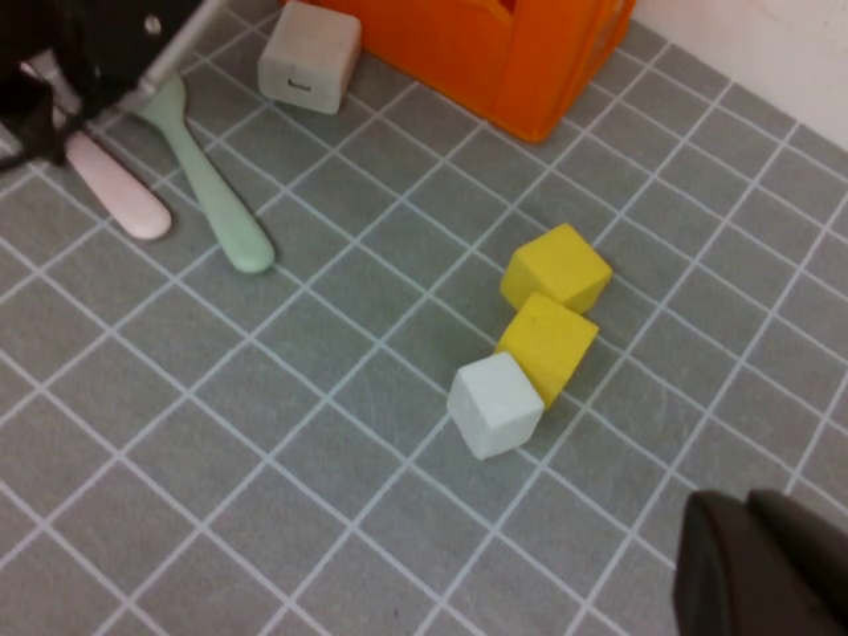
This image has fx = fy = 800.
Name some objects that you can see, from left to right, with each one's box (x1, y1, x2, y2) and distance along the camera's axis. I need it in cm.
pink spoon: [66, 132, 171, 240]; 40.9 cm
green spoon: [136, 74, 276, 273]; 41.8 cm
white cube: [258, 1, 362, 114]; 45.6 cm
orange plastic crate: [313, 0, 635, 142]; 45.1 cm
white cube: [448, 352, 543, 460]; 34.9 cm
yellow cube: [496, 293, 599, 409]; 37.2 cm
yellow cube: [501, 224, 612, 314]; 39.4 cm

